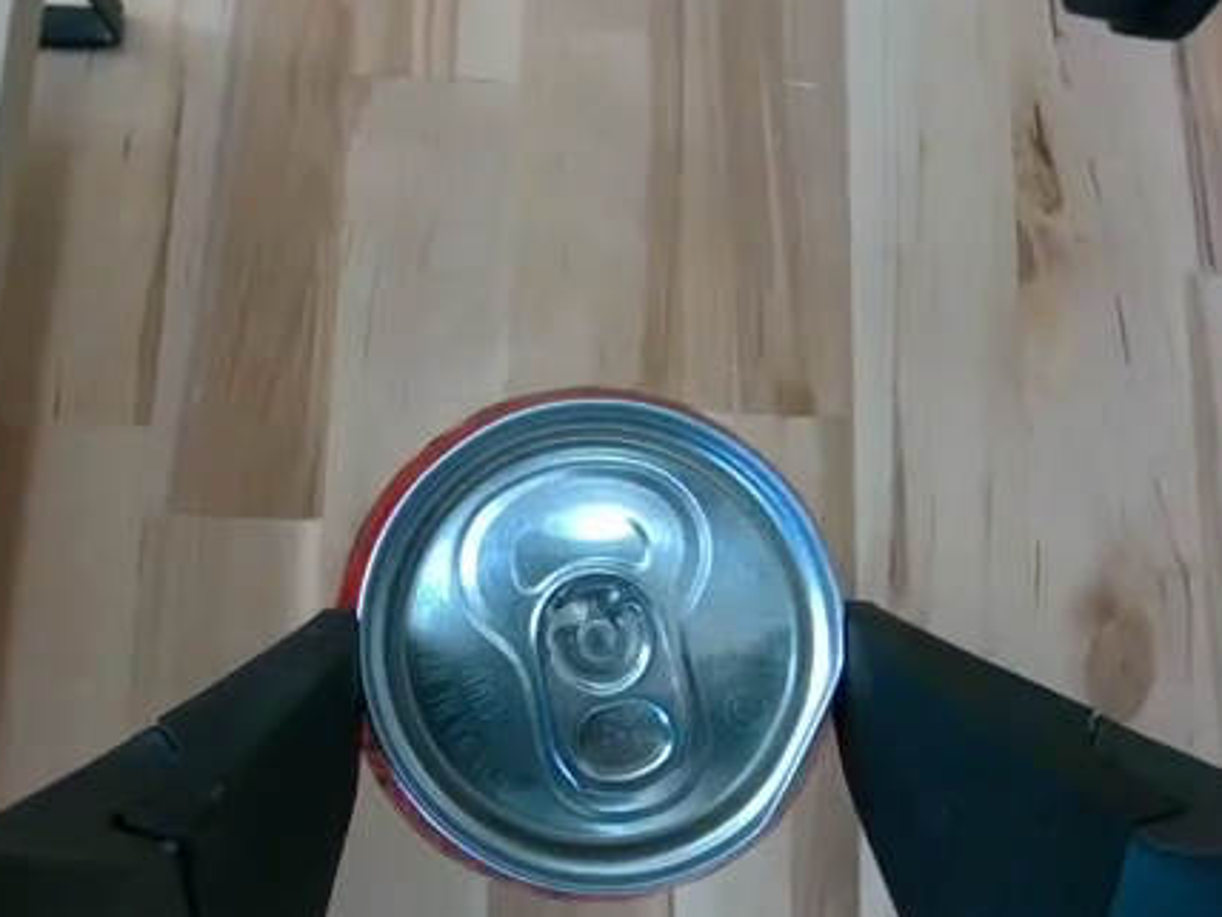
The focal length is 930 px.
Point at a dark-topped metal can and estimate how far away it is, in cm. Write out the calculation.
Location: (595, 584)
Endpoints: (556, 392), (641, 893)
Apparent size = √((641 - 556)² + (893 - 392)²) = 508 px
Real size ≈ 5.5 cm
Distance = focal length × real size / apparent size = 930 × 5.5 / 508 = 10.1 cm
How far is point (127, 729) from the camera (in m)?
0.22
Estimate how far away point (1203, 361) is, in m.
0.24
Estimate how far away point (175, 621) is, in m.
0.22
